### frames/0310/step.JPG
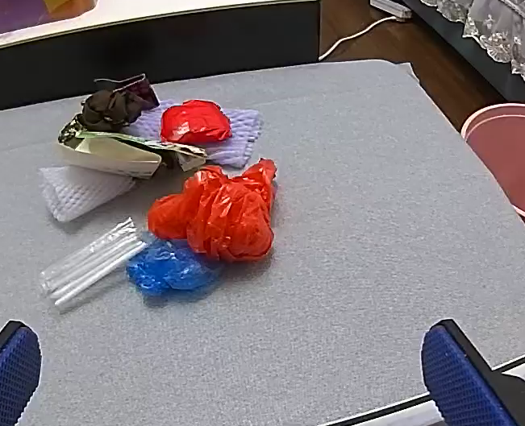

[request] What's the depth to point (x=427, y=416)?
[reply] 31.8 cm
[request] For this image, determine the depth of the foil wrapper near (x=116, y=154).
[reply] 41.9 cm
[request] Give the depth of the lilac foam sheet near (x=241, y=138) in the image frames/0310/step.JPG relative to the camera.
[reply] 52.3 cm
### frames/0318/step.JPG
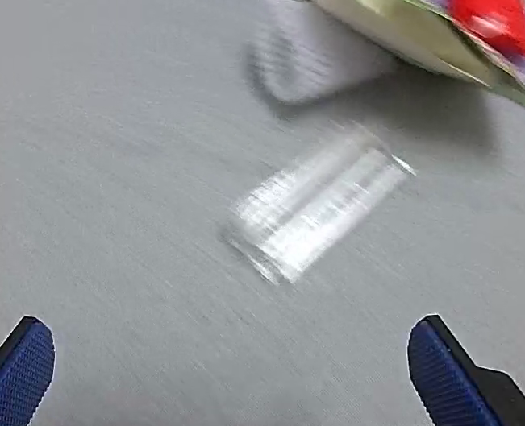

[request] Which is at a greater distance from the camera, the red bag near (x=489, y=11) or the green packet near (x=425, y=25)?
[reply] the red bag
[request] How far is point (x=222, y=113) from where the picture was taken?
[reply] 26.8 cm
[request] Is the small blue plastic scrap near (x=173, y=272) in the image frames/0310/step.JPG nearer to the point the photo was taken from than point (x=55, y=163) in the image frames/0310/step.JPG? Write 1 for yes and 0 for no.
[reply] 1
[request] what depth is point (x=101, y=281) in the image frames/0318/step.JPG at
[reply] 23.0 cm
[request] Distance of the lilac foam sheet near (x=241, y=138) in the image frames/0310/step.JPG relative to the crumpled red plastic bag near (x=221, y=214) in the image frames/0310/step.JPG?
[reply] 17.5 cm
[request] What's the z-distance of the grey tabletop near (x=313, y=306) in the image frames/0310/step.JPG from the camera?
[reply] 38.3 cm
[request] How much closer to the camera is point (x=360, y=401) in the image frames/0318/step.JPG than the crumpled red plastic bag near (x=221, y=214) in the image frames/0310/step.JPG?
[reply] 14.1 cm
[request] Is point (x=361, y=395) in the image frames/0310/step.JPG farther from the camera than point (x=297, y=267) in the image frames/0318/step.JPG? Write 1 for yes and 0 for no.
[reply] 1
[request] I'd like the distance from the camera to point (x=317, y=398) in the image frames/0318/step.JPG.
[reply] 22.5 cm
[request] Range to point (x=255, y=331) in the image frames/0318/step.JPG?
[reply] 23.2 cm
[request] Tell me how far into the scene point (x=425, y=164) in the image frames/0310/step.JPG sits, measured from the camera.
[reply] 49.5 cm
